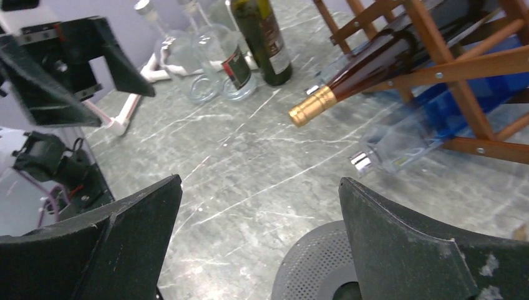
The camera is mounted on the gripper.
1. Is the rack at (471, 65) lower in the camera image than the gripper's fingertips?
no
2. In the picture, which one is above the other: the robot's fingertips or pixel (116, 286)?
the robot's fingertips
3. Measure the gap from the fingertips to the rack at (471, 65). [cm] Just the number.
26.0
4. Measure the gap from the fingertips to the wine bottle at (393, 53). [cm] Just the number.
29.3
